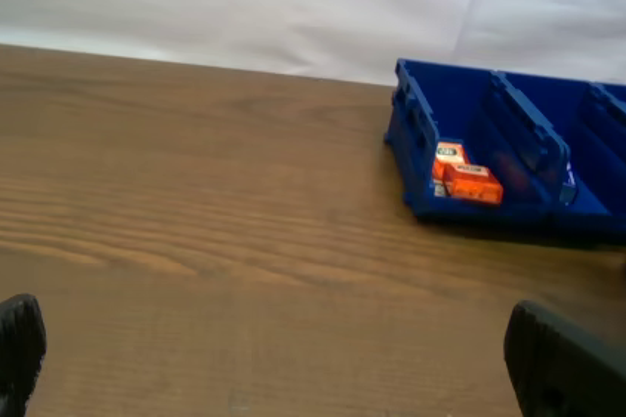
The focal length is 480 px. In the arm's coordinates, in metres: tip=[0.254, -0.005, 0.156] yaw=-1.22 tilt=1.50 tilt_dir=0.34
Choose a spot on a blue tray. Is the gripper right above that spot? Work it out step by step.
Blue tray: pixel (533, 123)
Spot straight below the gripper: below the picture
Error right in the picture ≈ 0.207 m
Error up in the picture ≈ 0.289 m
Picture right, in the arm's axes = (cos(yaw), sin(yaw)) = (cos(-1.22), sin(-1.22)) = (0.344, -0.939)
Picture up, in the arm's axes = (-sin(yaw), cos(yaw)) = (0.939, 0.344)
Move = error right · picture right + error up · picture up = 0.207 · (0.344, -0.939) + 0.289 · (0.939, 0.344) = (0.343, -0.095) m
New position = tip + move = (0.254, -0.005) + (0.343, -0.095) = (0.597, -0.100) m
Distance to move = √(0.343² + (-0.095)²) = 0.356 m
Lined up (within 0.02 m)? 0.356 ≥ 0.02, so no
